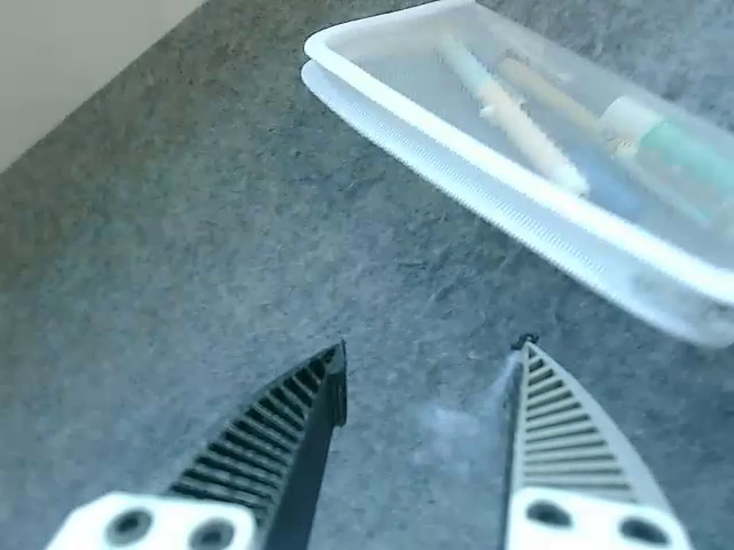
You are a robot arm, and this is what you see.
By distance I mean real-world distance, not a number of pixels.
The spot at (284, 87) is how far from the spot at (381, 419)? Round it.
22 centimeters
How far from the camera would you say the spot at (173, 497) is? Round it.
8 centimeters
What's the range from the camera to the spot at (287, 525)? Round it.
9 centimeters
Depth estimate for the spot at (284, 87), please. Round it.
33 centimeters
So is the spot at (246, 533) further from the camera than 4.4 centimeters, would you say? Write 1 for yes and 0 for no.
1
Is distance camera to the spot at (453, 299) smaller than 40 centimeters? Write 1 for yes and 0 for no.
1
